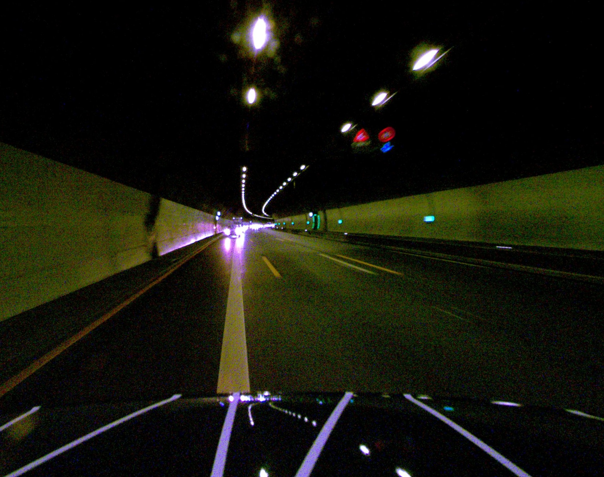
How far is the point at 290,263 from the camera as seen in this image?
13.1m

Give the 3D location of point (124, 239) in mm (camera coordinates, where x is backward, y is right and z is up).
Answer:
(-11084, -6449, -54)

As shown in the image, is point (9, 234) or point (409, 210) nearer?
point (9, 234)

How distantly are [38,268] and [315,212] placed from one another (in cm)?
5312

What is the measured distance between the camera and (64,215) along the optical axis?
6929 mm

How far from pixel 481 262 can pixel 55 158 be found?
11821mm

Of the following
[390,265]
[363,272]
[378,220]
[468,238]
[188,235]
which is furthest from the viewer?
[378,220]

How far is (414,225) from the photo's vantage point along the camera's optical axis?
26.2 metres

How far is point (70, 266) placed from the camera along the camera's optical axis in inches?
282

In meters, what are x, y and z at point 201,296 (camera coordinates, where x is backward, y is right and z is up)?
(-7.40, -2.36, -1.35)

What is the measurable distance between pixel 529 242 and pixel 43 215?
1828 cm

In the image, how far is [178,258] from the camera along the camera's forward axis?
586 inches

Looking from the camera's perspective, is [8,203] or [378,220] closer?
[8,203]

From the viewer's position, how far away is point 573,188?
14.8 metres

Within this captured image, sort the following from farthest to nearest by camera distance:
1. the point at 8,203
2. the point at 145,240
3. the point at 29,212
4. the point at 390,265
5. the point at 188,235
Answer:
the point at 188,235 > the point at 145,240 > the point at 390,265 > the point at 29,212 > the point at 8,203

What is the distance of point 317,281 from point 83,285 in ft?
19.8

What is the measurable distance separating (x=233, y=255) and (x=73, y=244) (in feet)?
32.3

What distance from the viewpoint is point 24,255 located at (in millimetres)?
5527

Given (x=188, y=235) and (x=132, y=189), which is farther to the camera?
(x=188, y=235)

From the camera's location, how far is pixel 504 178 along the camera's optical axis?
17652mm

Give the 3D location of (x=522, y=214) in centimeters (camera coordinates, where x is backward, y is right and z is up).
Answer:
(-1729, 956, 113)

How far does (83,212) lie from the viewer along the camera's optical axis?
7.89 m

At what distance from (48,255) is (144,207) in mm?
7356
